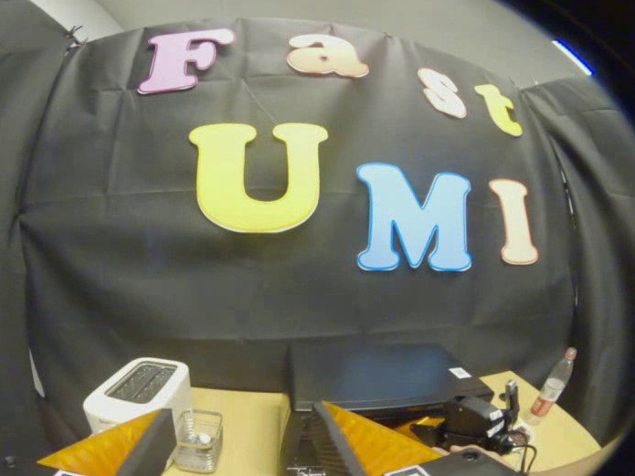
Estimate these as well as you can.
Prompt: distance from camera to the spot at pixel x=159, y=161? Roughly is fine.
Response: The camera is 25 inches from the spot at pixel x=159, y=161.

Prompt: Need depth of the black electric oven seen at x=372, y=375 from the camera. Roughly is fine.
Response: Close to 17 inches.

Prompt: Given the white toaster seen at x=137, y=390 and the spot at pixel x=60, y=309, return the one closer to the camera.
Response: The white toaster seen at x=137, y=390 is nearer.

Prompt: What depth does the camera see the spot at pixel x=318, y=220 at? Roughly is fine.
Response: About 28 inches.

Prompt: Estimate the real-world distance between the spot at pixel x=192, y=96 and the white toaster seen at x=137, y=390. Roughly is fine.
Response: Around 31 inches, point to point.

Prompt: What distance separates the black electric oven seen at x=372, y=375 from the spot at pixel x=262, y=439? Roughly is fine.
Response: Around 10 inches, point to point.

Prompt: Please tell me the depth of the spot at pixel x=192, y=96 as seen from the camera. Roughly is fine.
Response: Roughly 26 inches.

